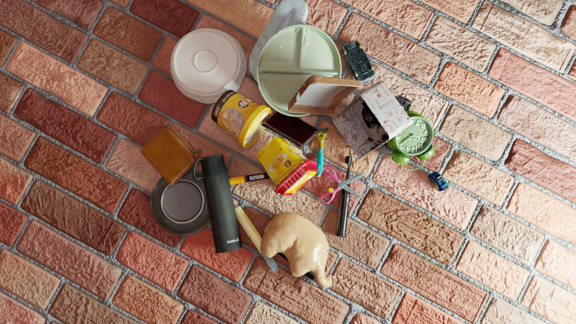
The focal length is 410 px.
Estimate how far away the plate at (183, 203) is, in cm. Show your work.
Opposite edges: (187, 171), (187, 235)
Physical span across the line of sight ≈ 16.6 cm
Apparent span = 235 - 171 = 64 px
Distance from the camera = focal length × physical span / apparent span = 410 × 16.6 / 64 = 106.3 cm
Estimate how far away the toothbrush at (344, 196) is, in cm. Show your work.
Opposite edges: (350, 155), (340, 236)
Physical span across the line of sight ≈ 21.2 cm
Apparent span = √((350 - 340)² + (236 - 155)²) = 82 px
Distance from the camera = focal length × physical span / apparent span = 410 × 21.2 / 82 = 106.0 cm
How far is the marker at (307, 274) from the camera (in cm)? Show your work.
Opposite edges: (279, 252), (314, 278)
Physical span across the line of sight ≈ 11.3 cm
Apparent span = √((314 - 279)² + (278 - 252)²) = 44 px
Distance from the camera = focal length × physical span / apparent span = 410 × 11.3 / 44 = 105.3 cm
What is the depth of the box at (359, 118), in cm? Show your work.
Opposite edges: (309, 77), (396, 136)
Physical span across the line of sight ≈ 25.4 cm
Apparent span = √((396 - 309)² + (136 - 77)²) = 105 px
Distance from the camera = focal length × physical span / apparent span = 410 × 25.4 / 105 = 99.2 cm
